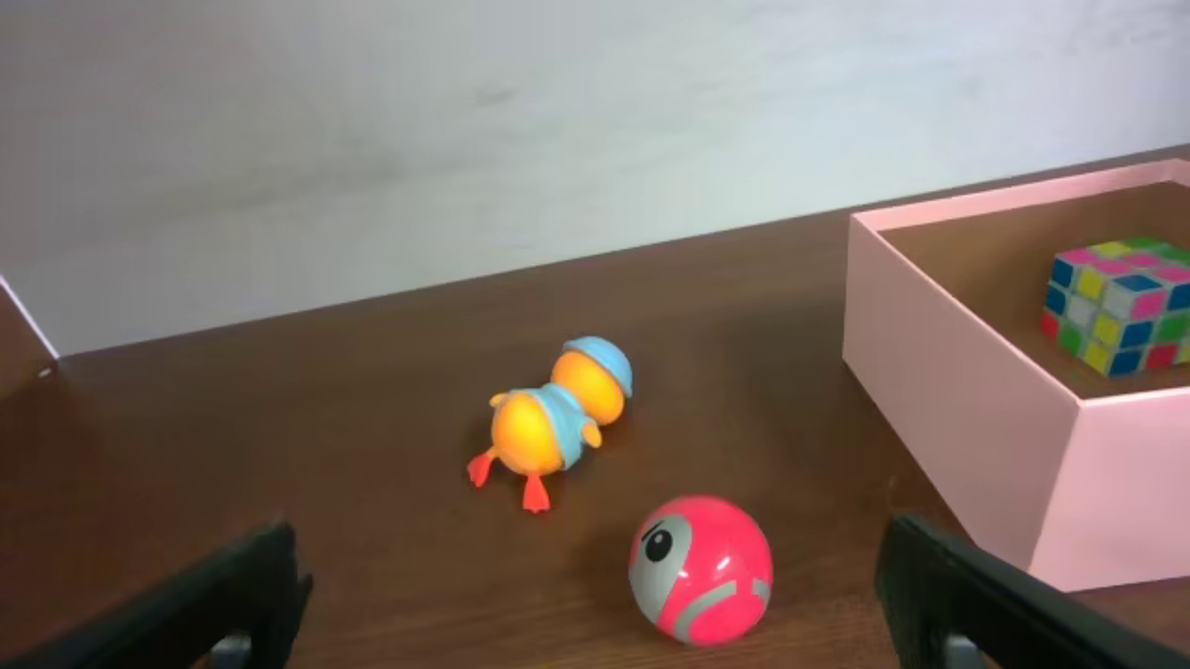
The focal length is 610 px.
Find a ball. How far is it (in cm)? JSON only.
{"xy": [700, 564], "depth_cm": 22.5}
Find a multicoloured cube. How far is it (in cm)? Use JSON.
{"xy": [1118, 298], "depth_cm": 32.2}
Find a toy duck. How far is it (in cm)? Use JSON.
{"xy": [592, 370], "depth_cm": 37.2}
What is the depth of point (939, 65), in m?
0.564
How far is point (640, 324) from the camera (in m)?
0.493
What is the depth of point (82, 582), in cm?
34.7
